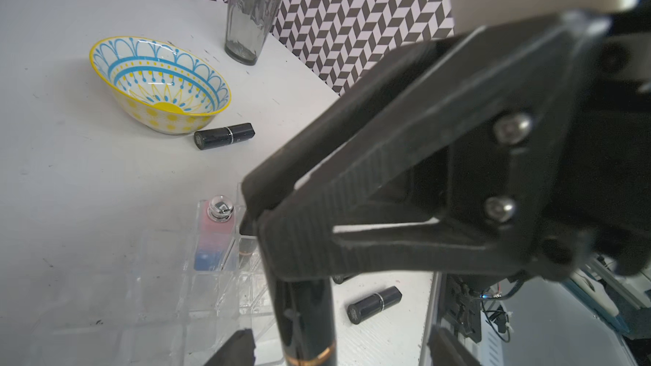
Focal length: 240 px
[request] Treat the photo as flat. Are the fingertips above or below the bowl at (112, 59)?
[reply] Below
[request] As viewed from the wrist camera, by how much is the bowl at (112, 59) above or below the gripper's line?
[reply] Up: 0.09 meters
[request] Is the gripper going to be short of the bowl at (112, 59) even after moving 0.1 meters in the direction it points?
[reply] Yep
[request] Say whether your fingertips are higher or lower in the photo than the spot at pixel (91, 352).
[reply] Higher
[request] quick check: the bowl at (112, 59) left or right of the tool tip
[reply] Left
